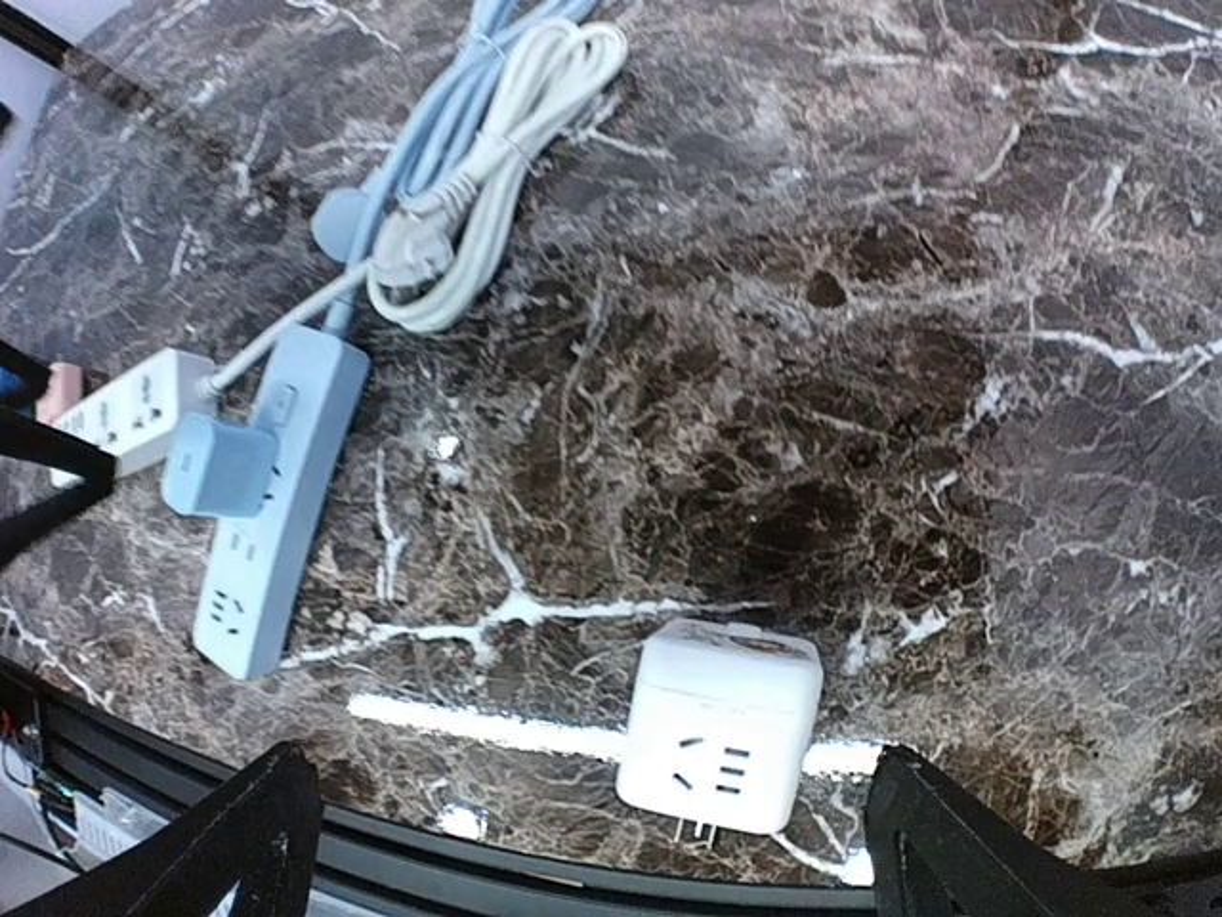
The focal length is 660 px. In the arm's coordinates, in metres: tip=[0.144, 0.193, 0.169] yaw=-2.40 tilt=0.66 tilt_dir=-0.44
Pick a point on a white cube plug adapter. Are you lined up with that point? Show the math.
White cube plug adapter: pixel (728, 692)
Spot straight below the gripper: (690, 684)
Error right in the image ≈ 0.011 m
Error up in the image ≈ -0.002 m
Image right, in the arm's axes = (cos(yaw), sin(yaw)) = (cos(-2.40), sin(-2.40)) = (-0.737, -0.675)
Image up, in the arm's axes = (-sin(yaw), cos(yaw)) = (0.675, -0.737)
Move = error right * image right + error up * image up = 0.011 * (-0.737, -0.675) + (-0.002) * (0.675, -0.737) = (-0.009, -0.006) m
Goal = tip + move = (0.144, 0.193) + (-0.009, -0.006) = (0.135, 0.187) m
Length of the move = sqrt((-0.009)^2 + (-0.006)^2) = 0.011 m
Lined up (within 0.02 m)? 0.011 < 0.02, so yes
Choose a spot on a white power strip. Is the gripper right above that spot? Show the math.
White power strip: pixel (128, 419)
Spot straight below the gripper: (690, 684)
Error right in the image ≈ -0.321 m
Error up in the image ≈ 0.111 m
Image right, in the arm's axes = (cos(yaw), sin(yaw)) = (cos(-2.40), sin(-2.40)) = (-0.737, -0.675)
Image up, in the arm's axes = (-sin(yaw), cos(yaw)) = (0.675, -0.737)
Move = error right * image right + error up * image up = -0.321 * (-0.737, -0.675) + 0.111 * (0.675, -0.737) = (0.312, 0.135) m
Goal = tip + move = (0.144, 0.193) + (0.312, 0.135) = (0.456, 0.328) m
Length of the move = sqrt(0.312^2 + 0.135^2) = 0.340 m
Lined up (within 0.02 m)? 0.340 >= 0.02, so no
